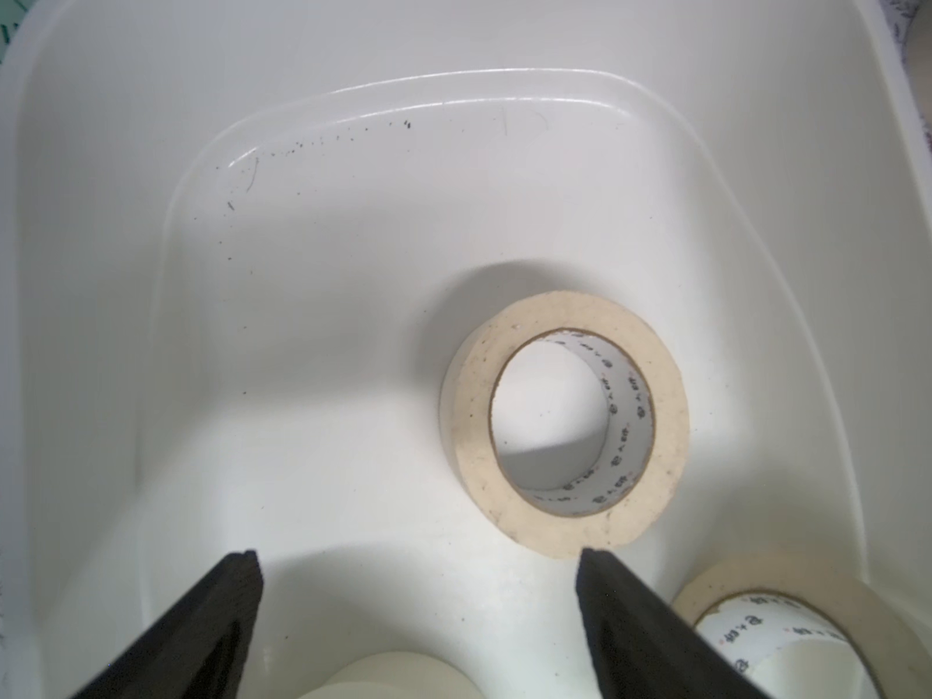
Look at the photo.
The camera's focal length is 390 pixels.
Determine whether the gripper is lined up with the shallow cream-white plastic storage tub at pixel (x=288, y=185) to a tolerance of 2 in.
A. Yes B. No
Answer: B
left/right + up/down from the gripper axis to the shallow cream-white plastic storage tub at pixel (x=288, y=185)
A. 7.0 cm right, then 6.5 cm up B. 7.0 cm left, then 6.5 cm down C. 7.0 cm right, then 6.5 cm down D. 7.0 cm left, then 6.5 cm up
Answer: D
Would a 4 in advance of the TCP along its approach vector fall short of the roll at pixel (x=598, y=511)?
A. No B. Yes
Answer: A
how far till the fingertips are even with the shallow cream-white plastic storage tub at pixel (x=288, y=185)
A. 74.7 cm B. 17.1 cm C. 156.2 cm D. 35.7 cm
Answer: B
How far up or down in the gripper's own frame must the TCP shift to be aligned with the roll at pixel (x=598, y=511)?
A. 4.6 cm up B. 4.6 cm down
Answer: B
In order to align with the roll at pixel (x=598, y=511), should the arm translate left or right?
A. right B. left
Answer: A
